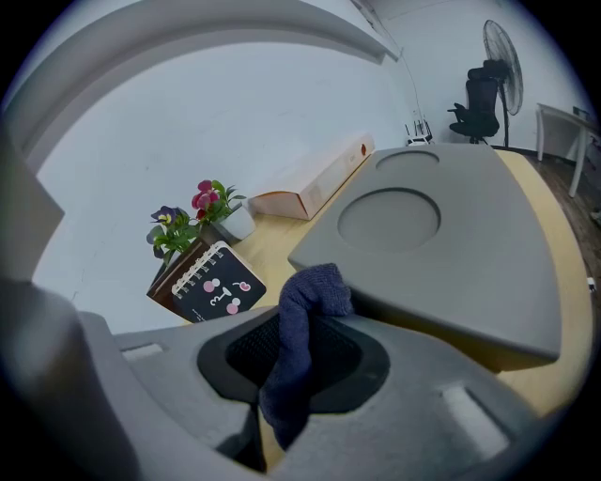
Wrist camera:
### What's the distance to the dark blue cloth seen at (299, 343) from the camera position? In centimetres, please. Answer in a sentence.
The depth of the dark blue cloth seen at (299, 343) is 8.7 cm.

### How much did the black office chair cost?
Can't tell from the photo.

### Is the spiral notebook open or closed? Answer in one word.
Closed

### What's the z-distance of the point at (174, 250) from the camera? In centimetres, please. Answer in a sentence.
The z-distance from the camera to the point at (174, 250) is 18.7 cm.

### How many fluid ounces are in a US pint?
There are 16 US fluid ounces in a US pint.

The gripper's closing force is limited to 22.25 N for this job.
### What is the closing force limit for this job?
The closing force is limited to 22.25 N.

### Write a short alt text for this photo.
A wide-angle view of a gripper at a wooden desk with flowers, a spiral notebook and a grey board, with an office chair and a fan in the background.

